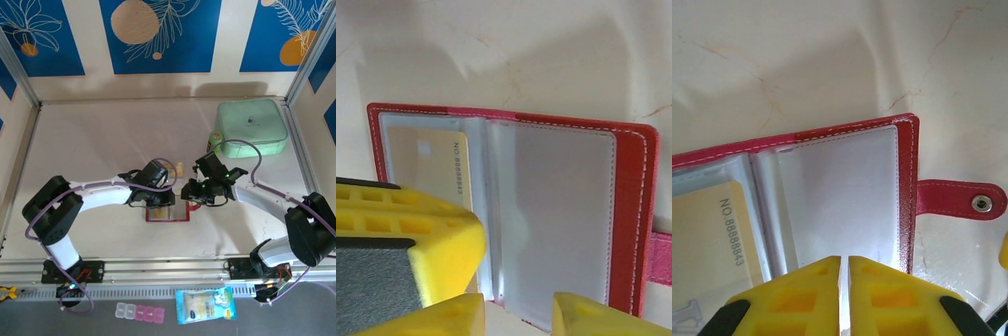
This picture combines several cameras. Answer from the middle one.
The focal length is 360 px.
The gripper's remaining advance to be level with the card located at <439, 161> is 8.7 cm.
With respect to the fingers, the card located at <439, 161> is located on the left.
